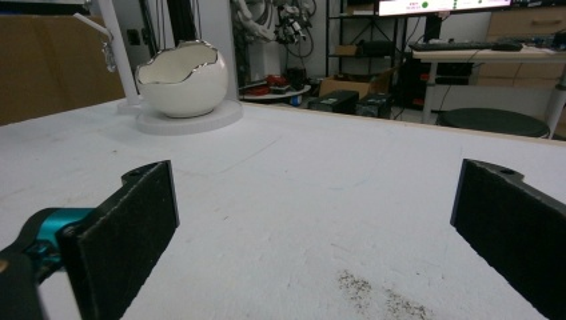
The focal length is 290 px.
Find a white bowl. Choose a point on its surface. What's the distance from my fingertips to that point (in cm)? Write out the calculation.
Where the fingertips would meet: pixel (305, 176), depth ≈ 11.2 cm
White bowl: pixel (190, 87), depth ≈ 39.3 cm
Forward = object depth - fingertip depth = 39.3 - 11.2 = 28.1 cm
Right of the fingertips ≈ -13.4 cm
Down from the fingertips ≈ -10.5 cm
Total distance = √(forward² + right² + down²) = √(28.1² + (-13.4)² + (-10.5)²) = 32.9 cm
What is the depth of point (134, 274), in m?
0.069
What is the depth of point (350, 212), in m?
0.222
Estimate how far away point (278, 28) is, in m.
2.921
